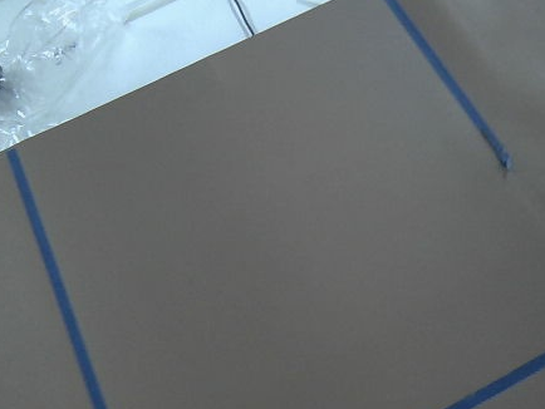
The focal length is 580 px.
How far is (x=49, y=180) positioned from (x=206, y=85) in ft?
0.566

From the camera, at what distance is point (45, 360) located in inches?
19.33

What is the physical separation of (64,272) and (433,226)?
32.6 cm

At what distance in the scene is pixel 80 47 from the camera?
74.5 centimetres

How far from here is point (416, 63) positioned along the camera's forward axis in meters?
0.570

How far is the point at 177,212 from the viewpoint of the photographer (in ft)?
1.751

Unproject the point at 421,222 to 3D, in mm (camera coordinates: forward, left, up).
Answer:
(505, -130, -16)

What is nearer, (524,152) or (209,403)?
(209,403)

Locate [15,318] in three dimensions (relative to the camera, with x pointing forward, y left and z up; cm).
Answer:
(50.9, 22.0, -9.8)

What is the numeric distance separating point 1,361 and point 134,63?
0.390 metres

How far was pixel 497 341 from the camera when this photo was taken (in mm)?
458

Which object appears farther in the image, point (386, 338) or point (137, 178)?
point (137, 178)

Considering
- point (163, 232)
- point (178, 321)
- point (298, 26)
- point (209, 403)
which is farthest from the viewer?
point (298, 26)

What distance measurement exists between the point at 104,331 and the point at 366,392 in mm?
224

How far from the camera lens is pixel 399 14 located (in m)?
0.596

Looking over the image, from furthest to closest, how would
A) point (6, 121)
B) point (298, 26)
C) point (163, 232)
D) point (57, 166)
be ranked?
point (6, 121)
point (298, 26)
point (57, 166)
point (163, 232)

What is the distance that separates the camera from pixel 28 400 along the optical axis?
479 millimetres

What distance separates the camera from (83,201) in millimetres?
548

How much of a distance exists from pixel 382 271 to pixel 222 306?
0.456 feet

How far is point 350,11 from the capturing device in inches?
23.71

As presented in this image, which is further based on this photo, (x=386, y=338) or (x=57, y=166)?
(x=57, y=166)

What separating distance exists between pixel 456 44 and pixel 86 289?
417 millimetres

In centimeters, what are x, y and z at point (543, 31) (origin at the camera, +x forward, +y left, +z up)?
(57.1, -26.5, 16.9)
